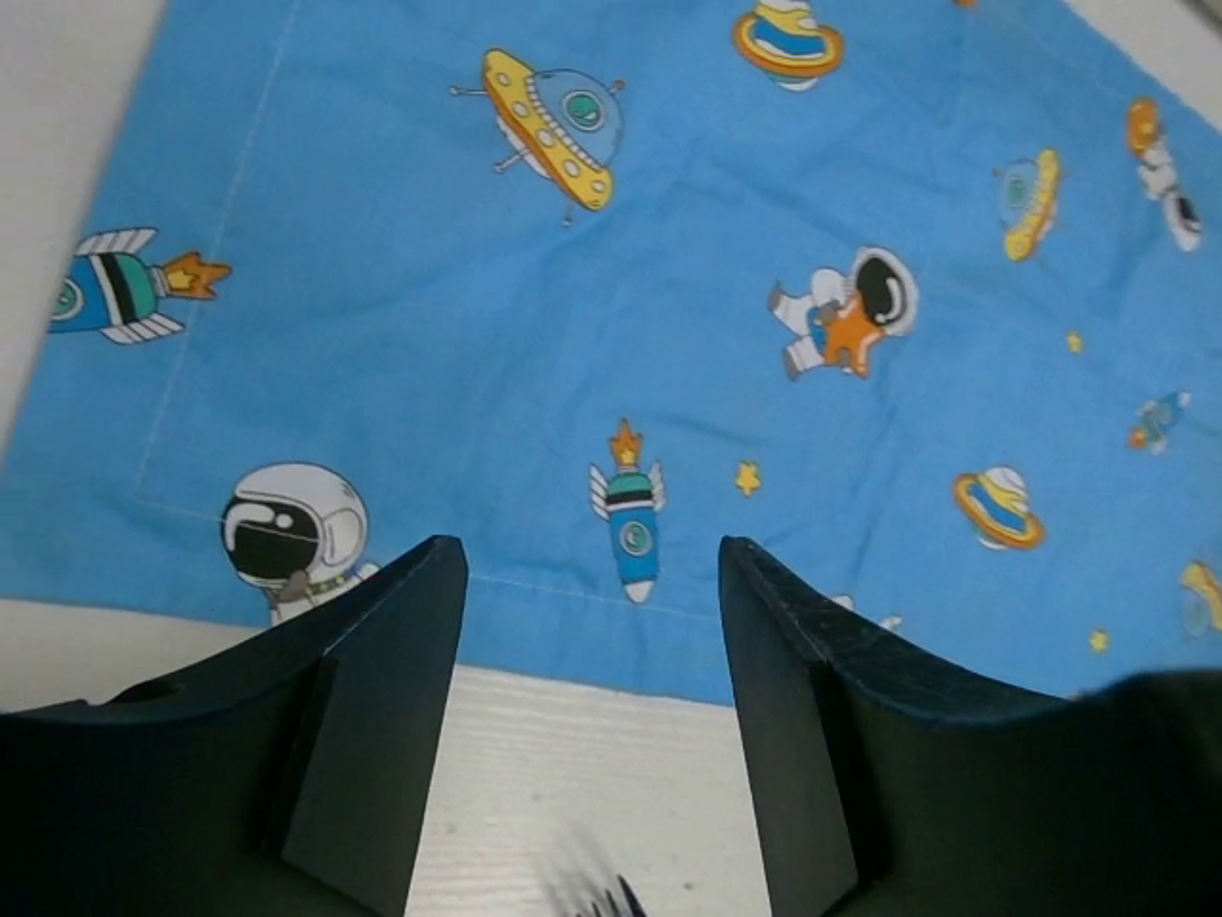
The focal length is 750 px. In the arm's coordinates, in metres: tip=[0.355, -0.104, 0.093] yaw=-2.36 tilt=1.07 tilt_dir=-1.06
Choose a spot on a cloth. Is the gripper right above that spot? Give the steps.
Cloth: pixel (596, 287)
Spot straight below the gripper: (480, 552)
Error right in the image ≈ 0.036 m
Error up in the image ≈ 0.084 m
Image right, in the arm's axes = (cos(yaw), sin(yaw)) = (cos(-2.36), sin(-2.36)) = (-0.710, -0.704)
Image up, in the arm's axes = (-sin(yaw), cos(yaw)) = (0.704, -0.710)
Move = error right × image right + error up × image up = 0.036 × (-0.710, -0.704) + 0.084 × (0.704, -0.710) = (0.034, -0.085) m
Target = tip + move = (0.355, -0.104) + (0.034, -0.085) = (0.389, -0.189) m
Length of the move = √(0.034² + (-0.085)²) = 0.092 m
Lined up (within 0.02 m)? 0.092 ≥ 0.02, so no
